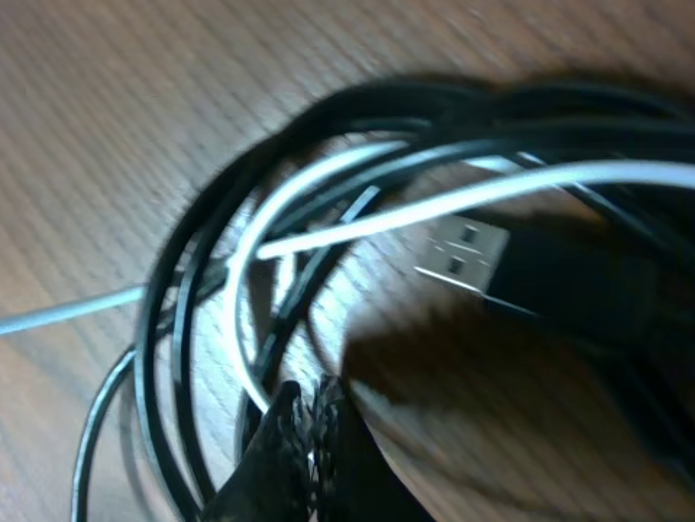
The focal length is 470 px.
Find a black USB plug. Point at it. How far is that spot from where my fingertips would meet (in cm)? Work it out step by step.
Where the fingertips would meet: at (298, 431), depth ≈ 9.5 cm
Black USB plug: at (569, 284), depth ≈ 7.4 cm
Forward = object depth - fingertip depth = 7.4 - 9.5 = -2.1 cm
Right of the fingertips ≈ 4.3 cm
Down from the fingertips ≈ -3.1 cm
Total distance = √(forward² + right² + down²) = √((-2.1)² + 4.3² + (-3.1)²) = 5.7 cm
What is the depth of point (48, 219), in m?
0.133
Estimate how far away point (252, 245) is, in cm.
9.3
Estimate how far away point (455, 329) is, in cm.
9.4
